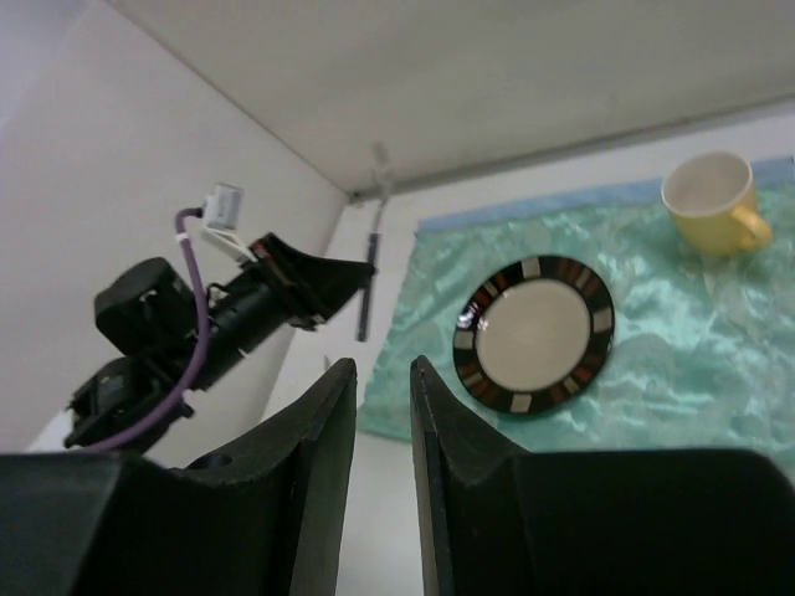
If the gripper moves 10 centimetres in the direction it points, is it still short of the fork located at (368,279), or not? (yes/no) yes
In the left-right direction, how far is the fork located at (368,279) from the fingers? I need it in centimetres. left: 2.8
